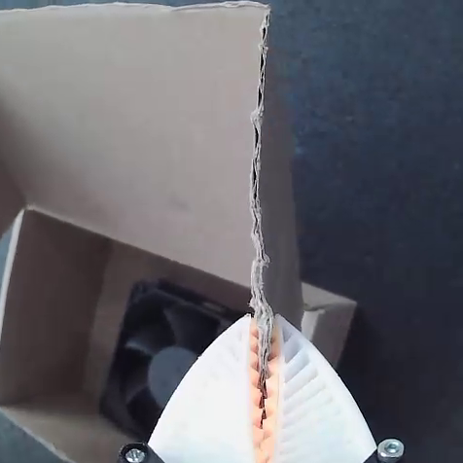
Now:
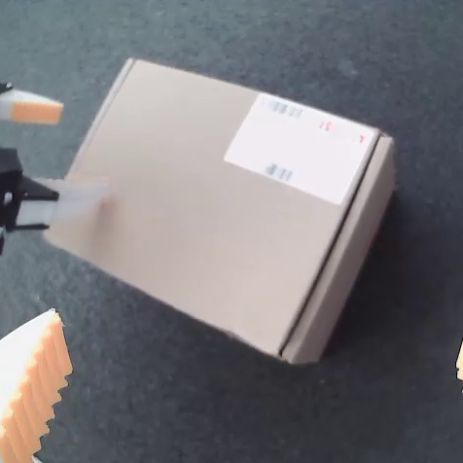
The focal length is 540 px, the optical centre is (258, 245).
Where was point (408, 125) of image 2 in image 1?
[371, 219]
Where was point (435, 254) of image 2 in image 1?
[411, 380]
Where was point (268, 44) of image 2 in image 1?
hidden
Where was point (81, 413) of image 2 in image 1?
out of view
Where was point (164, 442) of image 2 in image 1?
out of view
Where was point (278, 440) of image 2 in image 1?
out of view
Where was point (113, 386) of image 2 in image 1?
out of view
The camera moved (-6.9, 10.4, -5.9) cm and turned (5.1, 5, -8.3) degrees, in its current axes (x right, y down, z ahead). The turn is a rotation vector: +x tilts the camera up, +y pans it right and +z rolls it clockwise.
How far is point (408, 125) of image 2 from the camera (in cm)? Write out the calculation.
Match in image 1: (371, 219)
Lens distortion: too large to triangulate
Estimated depth ≈ 35.7 cm
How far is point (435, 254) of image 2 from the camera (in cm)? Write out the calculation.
Match in image 1: (411, 380)
Lens distortion: too large to triangulate
Estimated depth ≈ 33.4 cm
